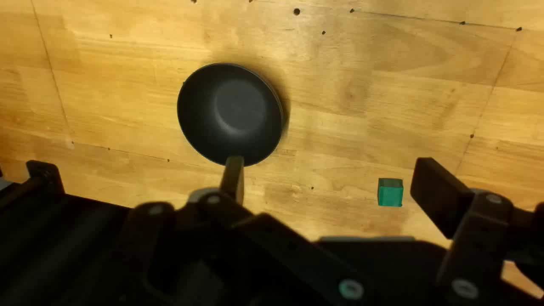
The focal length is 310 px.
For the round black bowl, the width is 18.4 cm.
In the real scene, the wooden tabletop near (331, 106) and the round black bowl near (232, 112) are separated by 17.4 cm, point to point.
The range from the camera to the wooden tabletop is 50.9 cm.
